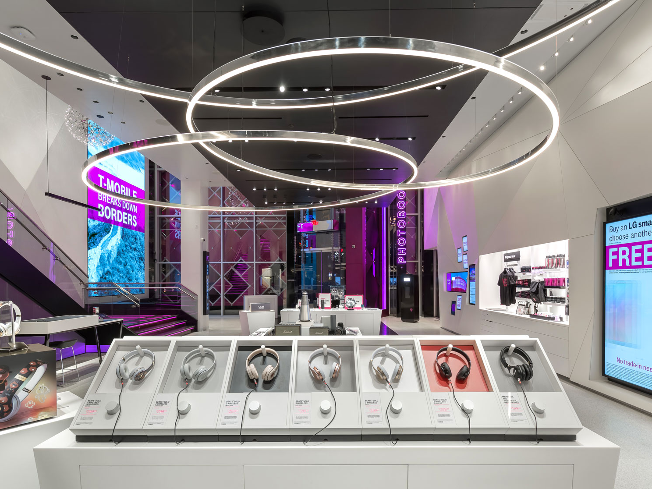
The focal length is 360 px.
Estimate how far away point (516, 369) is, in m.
1.88
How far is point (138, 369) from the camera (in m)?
1.89
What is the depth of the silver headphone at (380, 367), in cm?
190.1
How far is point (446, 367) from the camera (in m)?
1.88
